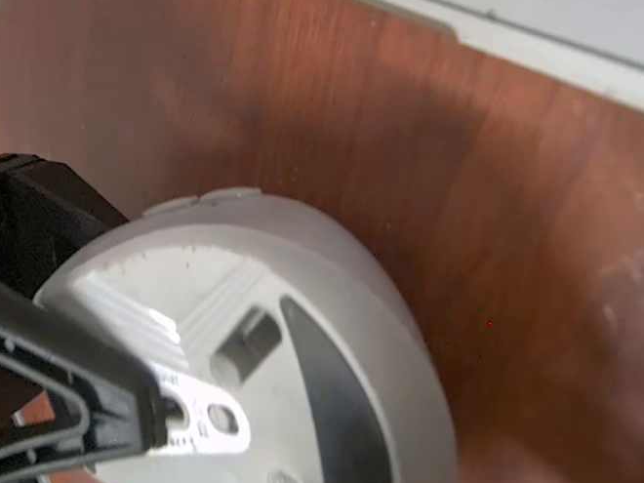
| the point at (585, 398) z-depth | 10.2 centimetres |
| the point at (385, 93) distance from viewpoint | 12.2 centimetres |
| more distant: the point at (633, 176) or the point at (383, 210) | the point at (383, 210) |
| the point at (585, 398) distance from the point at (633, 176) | 3.2 centimetres |
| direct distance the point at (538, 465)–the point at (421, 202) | 4.4 centimetres |
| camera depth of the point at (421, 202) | 12.0 centimetres |
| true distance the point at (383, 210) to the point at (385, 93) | 2.0 centimetres |
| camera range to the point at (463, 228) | 11.4 centimetres |
